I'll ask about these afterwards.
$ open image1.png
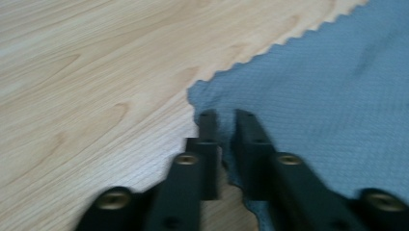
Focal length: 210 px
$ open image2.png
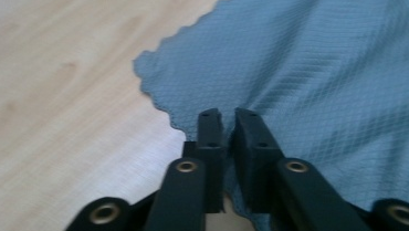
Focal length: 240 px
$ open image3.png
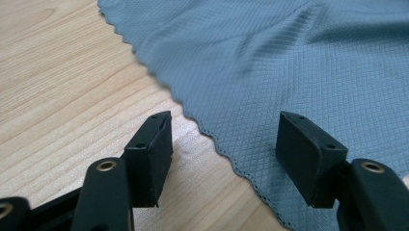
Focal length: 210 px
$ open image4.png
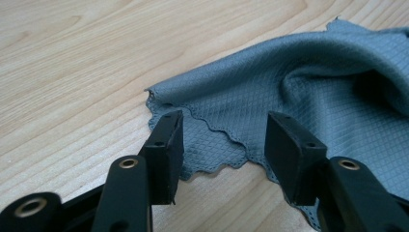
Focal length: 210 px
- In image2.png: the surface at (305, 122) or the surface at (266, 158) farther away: the surface at (305, 122)
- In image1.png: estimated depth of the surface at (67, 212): 10.6cm
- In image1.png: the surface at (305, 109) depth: 10.0cm
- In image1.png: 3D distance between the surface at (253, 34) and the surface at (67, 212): 15.6cm
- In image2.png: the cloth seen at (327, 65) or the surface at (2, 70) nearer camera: the cloth seen at (327, 65)
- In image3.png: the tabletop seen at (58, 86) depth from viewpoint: 13.0cm
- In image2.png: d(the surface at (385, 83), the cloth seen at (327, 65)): 2.3cm
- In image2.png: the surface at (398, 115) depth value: 9.2cm
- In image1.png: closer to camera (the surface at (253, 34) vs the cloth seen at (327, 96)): the cloth seen at (327, 96)
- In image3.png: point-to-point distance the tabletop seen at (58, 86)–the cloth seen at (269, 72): 13.4cm
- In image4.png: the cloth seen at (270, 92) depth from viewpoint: 11.9cm
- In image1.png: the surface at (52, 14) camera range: 18.5cm
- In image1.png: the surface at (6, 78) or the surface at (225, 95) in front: the surface at (225, 95)
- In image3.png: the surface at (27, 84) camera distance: 13.1cm
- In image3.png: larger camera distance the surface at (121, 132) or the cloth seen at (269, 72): the cloth seen at (269, 72)
